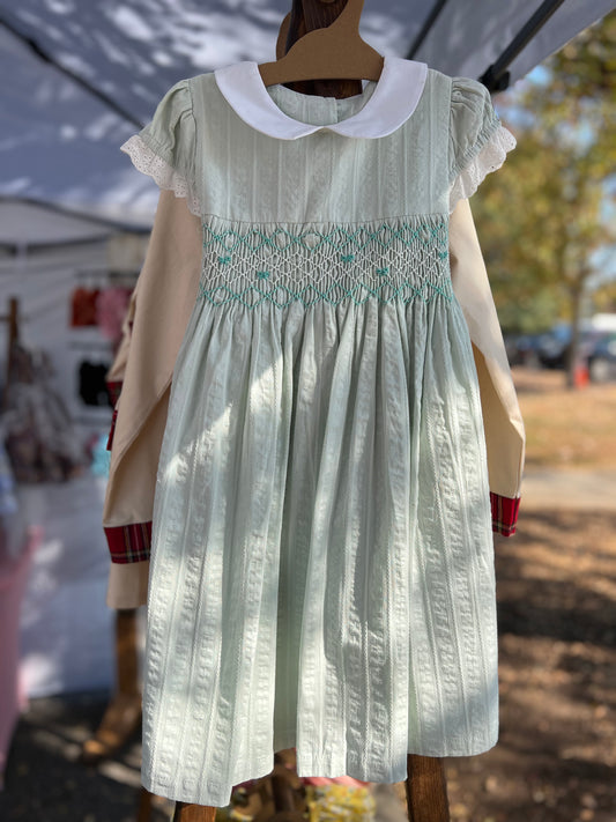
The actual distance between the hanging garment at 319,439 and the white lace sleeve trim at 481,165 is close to 0.27 m.
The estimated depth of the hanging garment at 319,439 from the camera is 0.94 m.
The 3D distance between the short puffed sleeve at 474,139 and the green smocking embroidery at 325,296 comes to 0.18 m.
